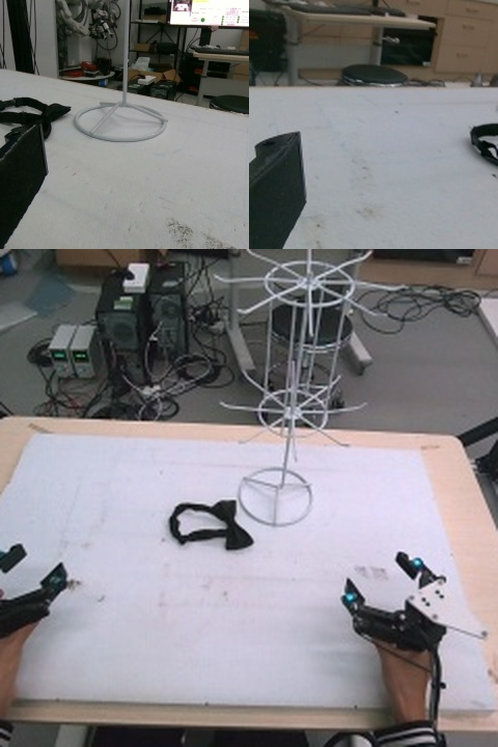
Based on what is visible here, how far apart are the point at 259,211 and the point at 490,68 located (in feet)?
11.591

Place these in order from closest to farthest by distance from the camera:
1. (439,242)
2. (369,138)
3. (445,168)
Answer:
(439,242) → (445,168) → (369,138)

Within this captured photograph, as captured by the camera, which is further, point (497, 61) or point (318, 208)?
point (497, 61)

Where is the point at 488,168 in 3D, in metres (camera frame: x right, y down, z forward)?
(0.108, 0.041, 0.277)

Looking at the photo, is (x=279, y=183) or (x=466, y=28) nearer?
(x=279, y=183)

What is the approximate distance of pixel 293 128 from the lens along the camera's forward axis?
31.1 cm

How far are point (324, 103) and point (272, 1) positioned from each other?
1.493 metres

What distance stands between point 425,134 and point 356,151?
0.290 ft

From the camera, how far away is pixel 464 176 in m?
0.259

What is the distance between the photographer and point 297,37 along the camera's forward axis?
173.8cm

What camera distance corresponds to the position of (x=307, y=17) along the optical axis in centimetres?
133.3

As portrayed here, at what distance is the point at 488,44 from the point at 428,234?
10.897 ft

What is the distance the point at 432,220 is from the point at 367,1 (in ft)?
8.376

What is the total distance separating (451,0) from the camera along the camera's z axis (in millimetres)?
2809

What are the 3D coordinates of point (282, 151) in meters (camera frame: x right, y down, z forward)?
(-0.024, 0.007, 0.083)

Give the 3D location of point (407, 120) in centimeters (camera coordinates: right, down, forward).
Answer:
(4.1, -0.5, 36.2)

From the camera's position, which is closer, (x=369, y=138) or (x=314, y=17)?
(x=369, y=138)

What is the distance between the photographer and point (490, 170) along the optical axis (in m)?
0.272

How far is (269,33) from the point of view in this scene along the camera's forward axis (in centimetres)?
240.6

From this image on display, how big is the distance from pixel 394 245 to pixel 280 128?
0.587 ft

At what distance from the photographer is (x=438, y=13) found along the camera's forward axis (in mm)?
2814

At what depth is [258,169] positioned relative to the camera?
7.2 centimetres

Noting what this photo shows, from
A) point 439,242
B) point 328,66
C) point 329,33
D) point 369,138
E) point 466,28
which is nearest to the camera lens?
point 439,242
